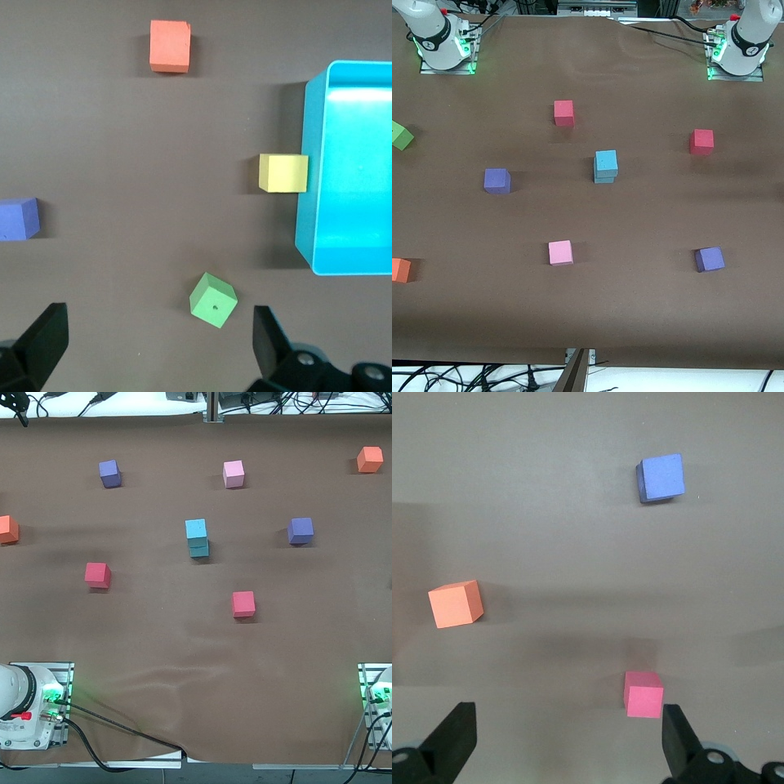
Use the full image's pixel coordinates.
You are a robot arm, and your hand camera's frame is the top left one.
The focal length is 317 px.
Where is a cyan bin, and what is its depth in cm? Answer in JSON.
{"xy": [313, 163], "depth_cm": 49.7}
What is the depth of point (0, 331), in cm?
60.8
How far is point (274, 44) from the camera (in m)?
0.528
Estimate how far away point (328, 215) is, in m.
0.585
